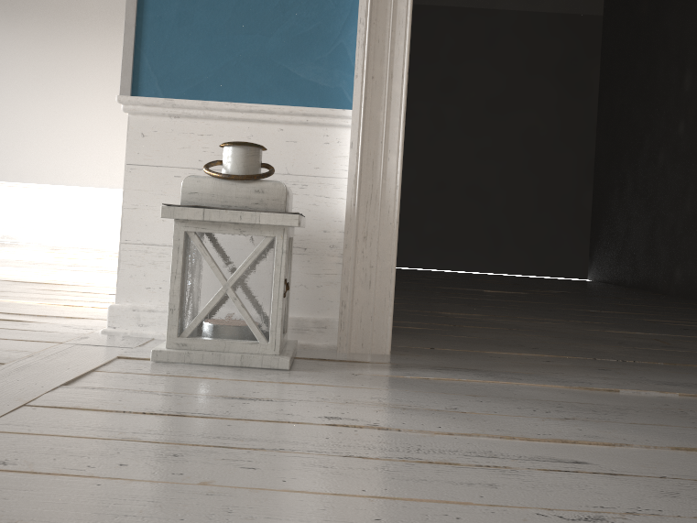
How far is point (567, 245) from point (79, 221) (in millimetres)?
4840

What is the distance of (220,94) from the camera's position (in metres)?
2.01

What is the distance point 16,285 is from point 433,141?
536 centimetres

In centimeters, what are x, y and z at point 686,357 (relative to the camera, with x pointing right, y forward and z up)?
(96, 232, -27)

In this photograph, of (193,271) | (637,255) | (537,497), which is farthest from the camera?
(637,255)

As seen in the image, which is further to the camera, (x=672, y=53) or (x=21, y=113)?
(x=21, y=113)

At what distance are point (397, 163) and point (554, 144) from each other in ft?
20.8

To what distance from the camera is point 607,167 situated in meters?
7.51

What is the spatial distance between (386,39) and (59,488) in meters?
1.41

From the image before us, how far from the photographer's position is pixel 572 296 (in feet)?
16.4

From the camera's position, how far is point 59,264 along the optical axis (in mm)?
4889

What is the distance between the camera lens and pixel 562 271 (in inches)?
316

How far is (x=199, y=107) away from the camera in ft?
6.52

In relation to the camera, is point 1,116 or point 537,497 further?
point 1,116

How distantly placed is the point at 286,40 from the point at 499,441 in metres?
1.20

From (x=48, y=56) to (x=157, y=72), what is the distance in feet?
21.9

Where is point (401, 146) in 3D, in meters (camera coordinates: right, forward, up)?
(0.13, 1.98, 0.28)

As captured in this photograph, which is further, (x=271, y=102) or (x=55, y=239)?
(x=55, y=239)

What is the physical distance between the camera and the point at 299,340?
2.01 m

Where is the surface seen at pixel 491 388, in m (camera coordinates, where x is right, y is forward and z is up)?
(0.28, 1.63, -0.25)

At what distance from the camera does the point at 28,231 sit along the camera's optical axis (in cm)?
805

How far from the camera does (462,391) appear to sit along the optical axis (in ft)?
5.17

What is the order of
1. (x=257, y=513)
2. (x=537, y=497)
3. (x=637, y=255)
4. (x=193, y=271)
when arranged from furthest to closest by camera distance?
(x=637, y=255)
(x=193, y=271)
(x=537, y=497)
(x=257, y=513)
